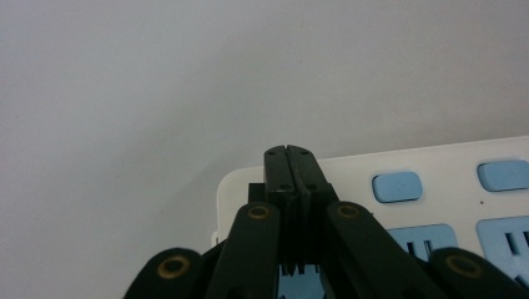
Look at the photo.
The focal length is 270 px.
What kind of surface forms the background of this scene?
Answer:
A plain, pale grey surface
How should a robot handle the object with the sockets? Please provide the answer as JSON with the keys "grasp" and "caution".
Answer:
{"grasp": "Hold the outer casing by its sides with gentle, even pressure.", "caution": "Keep the gripper tips out of the socket openings and disconnect the power beforehand."}
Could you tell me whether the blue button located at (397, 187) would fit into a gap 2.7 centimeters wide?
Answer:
yes
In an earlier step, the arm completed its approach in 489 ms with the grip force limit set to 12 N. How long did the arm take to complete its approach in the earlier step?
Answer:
The arm completed its approach in 489 ms.
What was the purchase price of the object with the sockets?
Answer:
The purchase price cannot be determined from the photograph.
